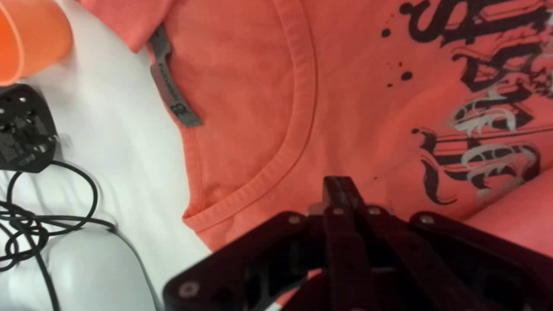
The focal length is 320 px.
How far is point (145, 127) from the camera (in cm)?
23.0
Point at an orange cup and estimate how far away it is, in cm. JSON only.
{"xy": [41, 36], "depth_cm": 18.6}
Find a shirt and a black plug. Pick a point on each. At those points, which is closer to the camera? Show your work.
Shirt: pixel (345, 107), depth: about 18.0 cm
Black plug: pixel (26, 128), depth: about 23.0 cm
Comparison: 18.0 < 23.0
Answer: shirt
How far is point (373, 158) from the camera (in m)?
0.187
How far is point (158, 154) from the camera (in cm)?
23.9
